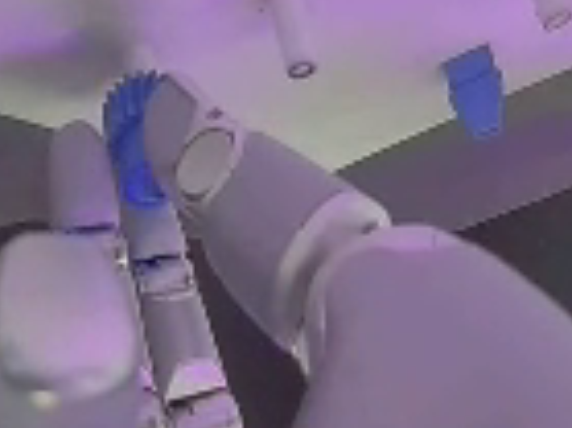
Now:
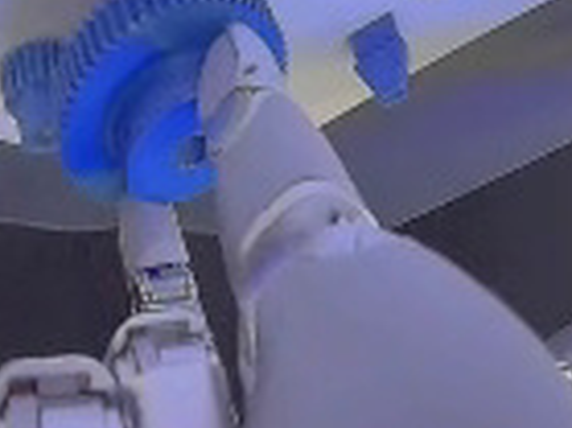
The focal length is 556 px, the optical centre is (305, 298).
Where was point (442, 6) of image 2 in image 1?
[535, 42]
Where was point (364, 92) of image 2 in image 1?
[445, 117]
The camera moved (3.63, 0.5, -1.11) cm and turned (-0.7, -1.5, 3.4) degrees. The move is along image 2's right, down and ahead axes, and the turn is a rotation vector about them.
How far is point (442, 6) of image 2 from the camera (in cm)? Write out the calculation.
Same point in image 1: (535, 42)
Lens distortion: too large to triangulate
Depth ~ 20.8 cm
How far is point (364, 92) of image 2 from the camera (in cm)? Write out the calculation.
Same point in image 1: (445, 117)
Lens distortion: too large to triangulate
Depth ~ 26.5 cm
